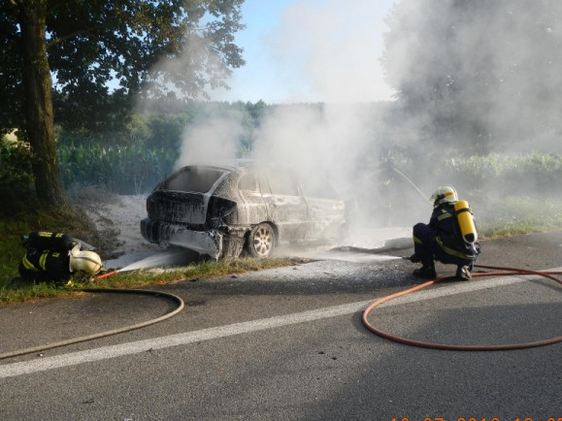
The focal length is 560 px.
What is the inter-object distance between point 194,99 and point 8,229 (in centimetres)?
539

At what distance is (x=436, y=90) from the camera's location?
1794cm

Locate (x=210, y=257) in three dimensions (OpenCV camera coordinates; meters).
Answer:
(-1.02, 0.68, 7.98)

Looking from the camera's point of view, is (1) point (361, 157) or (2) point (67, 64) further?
(1) point (361, 157)

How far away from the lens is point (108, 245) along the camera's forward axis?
969cm

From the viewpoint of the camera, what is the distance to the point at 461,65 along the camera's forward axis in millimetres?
17082

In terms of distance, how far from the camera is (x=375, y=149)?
48.7ft

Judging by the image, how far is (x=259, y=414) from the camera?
10.2 feet

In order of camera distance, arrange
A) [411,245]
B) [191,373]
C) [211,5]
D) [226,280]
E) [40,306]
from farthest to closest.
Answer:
[211,5] → [411,245] → [226,280] → [40,306] → [191,373]

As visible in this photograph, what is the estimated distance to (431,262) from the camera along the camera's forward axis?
23.0 feet

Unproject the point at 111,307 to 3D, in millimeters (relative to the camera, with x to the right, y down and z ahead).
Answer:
(-1666, 948, 5372)

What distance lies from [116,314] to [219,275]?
6.75ft

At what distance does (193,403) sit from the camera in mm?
3216

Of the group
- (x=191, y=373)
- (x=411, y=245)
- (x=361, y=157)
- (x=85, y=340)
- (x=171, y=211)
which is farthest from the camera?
(x=361, y=157)

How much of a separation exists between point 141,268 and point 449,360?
4.73 meters

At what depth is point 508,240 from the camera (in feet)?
34.1

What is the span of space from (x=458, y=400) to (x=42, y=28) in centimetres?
910

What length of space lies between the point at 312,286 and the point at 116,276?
2.32m

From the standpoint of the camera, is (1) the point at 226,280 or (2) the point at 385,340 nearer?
(2) the point at 385,340

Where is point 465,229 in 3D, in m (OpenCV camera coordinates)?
(2.13, 0.22, 6.58)

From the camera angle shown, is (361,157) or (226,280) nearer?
(226,280)

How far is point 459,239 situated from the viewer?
22.1 ft

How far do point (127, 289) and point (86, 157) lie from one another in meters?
10.8
